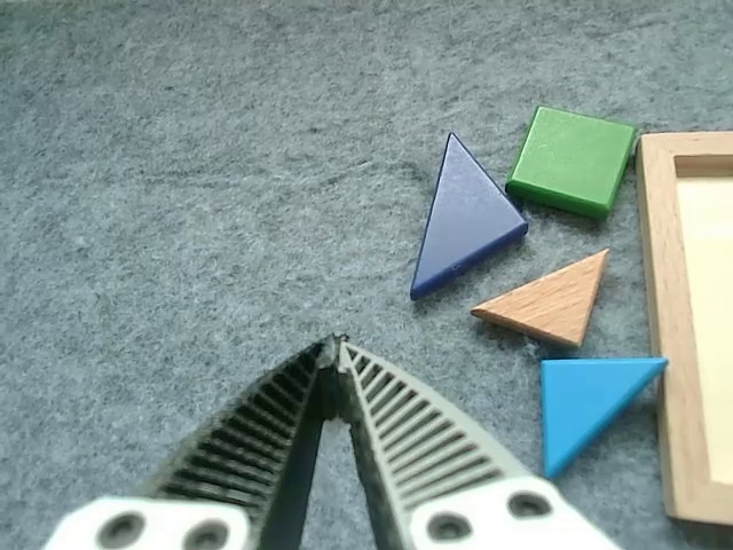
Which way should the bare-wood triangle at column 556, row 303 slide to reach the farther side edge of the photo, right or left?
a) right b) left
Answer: b)
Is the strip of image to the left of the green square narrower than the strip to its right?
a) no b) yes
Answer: a)
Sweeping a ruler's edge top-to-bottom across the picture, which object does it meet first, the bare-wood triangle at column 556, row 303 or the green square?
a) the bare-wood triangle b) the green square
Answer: b)
